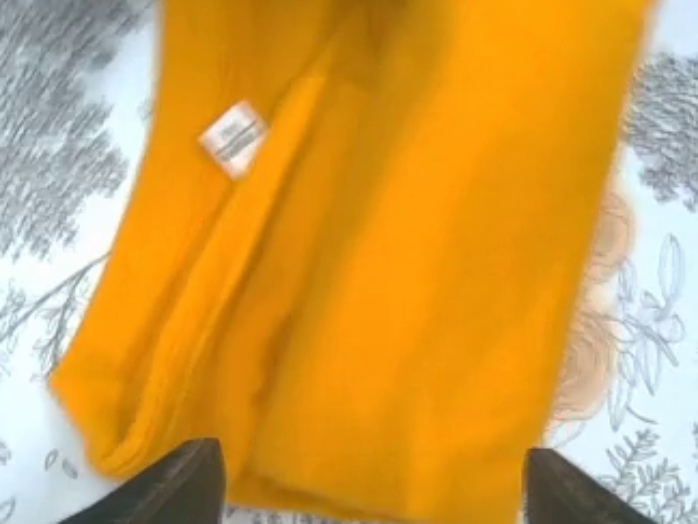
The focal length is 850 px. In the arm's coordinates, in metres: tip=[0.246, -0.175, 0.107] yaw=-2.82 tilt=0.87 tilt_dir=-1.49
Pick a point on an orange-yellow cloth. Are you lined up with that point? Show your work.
Orange-yellow cloth: pixel (347, 311)
Where the gripper would land if lowered straight down: (313, 430)
Gap right in the picture ~ 0.007 m
Gap up in the picture ~ 0.027 m
Picture right, in the arm's axes = (cos(yaw), sin(yaw)) = (cos(-2.82), sin(-2.82)) = (-0.949, -0.316)
Picture up, in the arm's axes = (-sin(yaw), cos(yaw)) = (0.316, -0.949)
Move = gap right * picture right + gap up * picture up = 0.007 * (-0.949, -0.316) + 0.027 * (0.316, -0.949) = (0.002, -0.028) m
Target = tip + move = (0.246, -0.175) + (0.002, -0.028) = (0.248, -0.203) m
Distance to move = sqrt(0.002**2 + (-0.028)**2) = 0.028 m
Lined up (within 0.02 m)? 0.028 >= 0.02, so no
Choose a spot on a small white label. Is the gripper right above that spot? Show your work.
Small white label: pixel (233, 139)
Where the gripper would land if lowered straight down: (313, 430)
Gap right in the picture ~ -0.014 m
Gap up in the picture ~ 0.074 m
Picture right, in the arm's axes = (cos(yaw), sin(yaw)) = (cos(-2.82), sin(-2.82)) = (-0.949, -0.316)
Picture up, in the arm's axes = (-sin(yaw), cos(yaw)) = (0.316, -0.949)
Move = gap right * picture right + gap up * picture up = -0.014 * (-0.949, -0.316) + 0.074 * (0.316, -0.949) = (0.037, -0.066) m
Target = tip + move = (0.246, -0.175) + (0.037, -0.066) = (0.283, -0.241) m
Distance to move = sqrt(0.037**2 + (-0.066)**2) = 0.076 m
Lined up (within 0.02 m)? 0.076 >= 0.02, so no
